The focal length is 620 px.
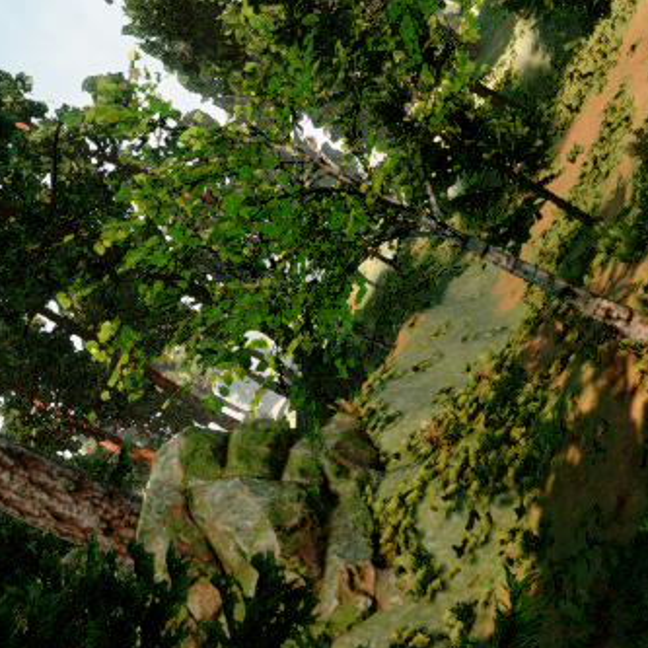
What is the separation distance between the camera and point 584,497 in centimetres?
818

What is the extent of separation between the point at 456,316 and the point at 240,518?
1054 cm

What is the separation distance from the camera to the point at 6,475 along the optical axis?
1728cm

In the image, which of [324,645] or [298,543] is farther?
[298,543]

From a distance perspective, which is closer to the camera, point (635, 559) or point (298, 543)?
point (635, 559)

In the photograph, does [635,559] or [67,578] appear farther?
[67,578]

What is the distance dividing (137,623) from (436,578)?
19.8 ft

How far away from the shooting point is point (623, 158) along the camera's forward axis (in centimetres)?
1582

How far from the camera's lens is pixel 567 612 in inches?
269

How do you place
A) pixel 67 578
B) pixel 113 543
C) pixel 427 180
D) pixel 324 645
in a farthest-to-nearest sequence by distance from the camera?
pixel 67 578 > pixel 113 543 > pixel 427 180 > pixel 324 645

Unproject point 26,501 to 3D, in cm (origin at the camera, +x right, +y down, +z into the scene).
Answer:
(-698, 414, 1738)

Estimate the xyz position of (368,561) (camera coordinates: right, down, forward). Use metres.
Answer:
(0.87, 3.88, 10.96)

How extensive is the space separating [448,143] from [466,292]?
9.10 meters

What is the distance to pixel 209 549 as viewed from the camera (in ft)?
42.0

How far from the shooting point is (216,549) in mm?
12792

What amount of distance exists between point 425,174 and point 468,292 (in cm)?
1472

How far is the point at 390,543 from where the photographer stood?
1116cm

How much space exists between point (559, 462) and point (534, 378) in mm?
2548

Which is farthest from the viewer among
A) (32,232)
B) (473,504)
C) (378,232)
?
(32,232)

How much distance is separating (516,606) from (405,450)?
39.6 ft

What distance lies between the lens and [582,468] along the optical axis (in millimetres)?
8497

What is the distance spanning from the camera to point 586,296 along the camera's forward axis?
306 inches

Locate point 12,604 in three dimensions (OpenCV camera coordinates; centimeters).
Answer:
(-885, 807, 2157)
